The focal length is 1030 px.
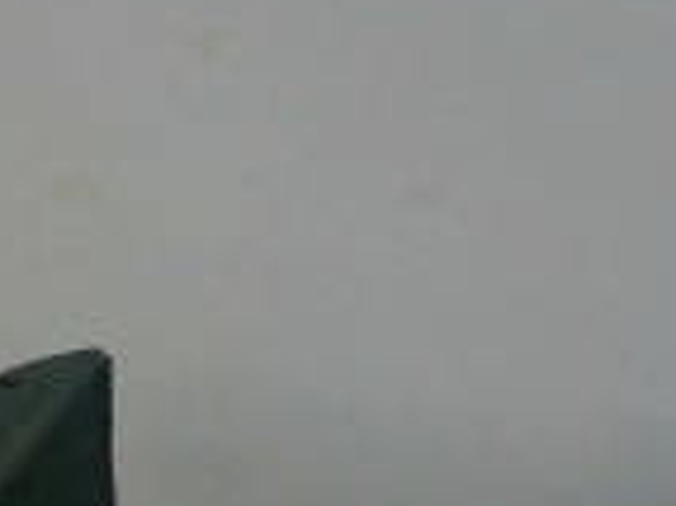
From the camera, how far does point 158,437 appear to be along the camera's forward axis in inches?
5.88

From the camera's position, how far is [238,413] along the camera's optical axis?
15.1 centimetres

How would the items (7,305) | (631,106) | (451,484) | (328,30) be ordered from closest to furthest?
(451,484) → (7,305) → (631,106) → (328,30)

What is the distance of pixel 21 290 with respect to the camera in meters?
0.170

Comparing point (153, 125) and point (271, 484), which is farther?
point (153, 125)

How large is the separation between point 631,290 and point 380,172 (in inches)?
1.91

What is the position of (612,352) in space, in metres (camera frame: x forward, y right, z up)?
(0.155, 0.042, -0.015)

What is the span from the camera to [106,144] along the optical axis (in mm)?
192

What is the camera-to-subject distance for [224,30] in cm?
21.3

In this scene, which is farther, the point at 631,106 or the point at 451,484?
the point at 631,106

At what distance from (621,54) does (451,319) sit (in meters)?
0.073

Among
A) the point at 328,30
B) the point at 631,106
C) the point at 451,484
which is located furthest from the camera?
the point at 328,30

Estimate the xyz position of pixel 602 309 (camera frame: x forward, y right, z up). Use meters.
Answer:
(0.160, 0.042, -0.009)

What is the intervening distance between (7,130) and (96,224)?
0.032m

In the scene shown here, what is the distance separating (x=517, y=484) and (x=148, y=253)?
73mm

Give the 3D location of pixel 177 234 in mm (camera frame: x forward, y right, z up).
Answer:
(176, -27, 3)

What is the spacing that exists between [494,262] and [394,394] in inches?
1.19

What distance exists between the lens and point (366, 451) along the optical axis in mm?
146

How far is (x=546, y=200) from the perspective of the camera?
0.177m

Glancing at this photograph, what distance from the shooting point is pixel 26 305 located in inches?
6.62

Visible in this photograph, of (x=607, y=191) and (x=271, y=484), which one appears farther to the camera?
(x=607, y=191)

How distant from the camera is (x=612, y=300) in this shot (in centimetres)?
16.1
